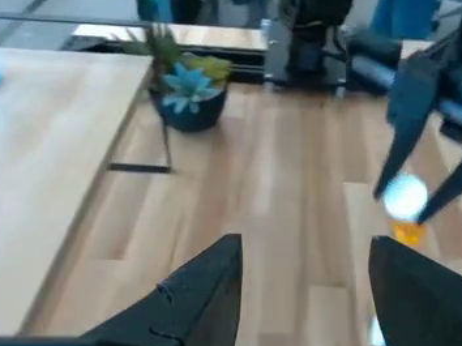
[INFO] gap fingertips the potted plant near (187, 89): 41 cm
